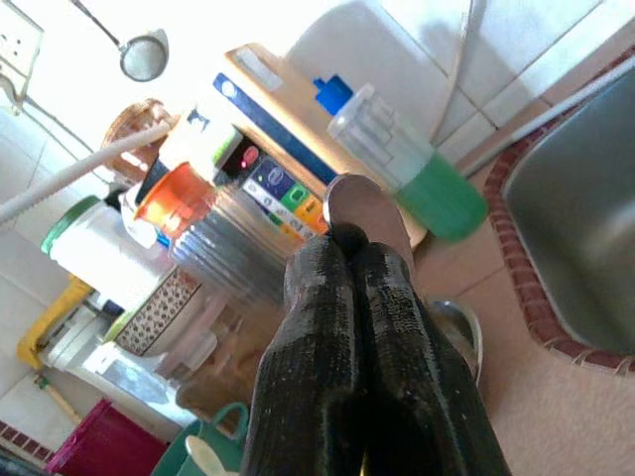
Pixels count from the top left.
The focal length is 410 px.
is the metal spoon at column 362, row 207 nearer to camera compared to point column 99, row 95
Yes.
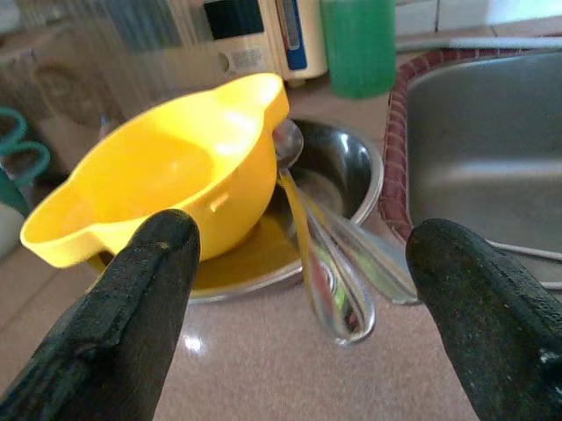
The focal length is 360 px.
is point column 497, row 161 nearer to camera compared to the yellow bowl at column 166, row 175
No.
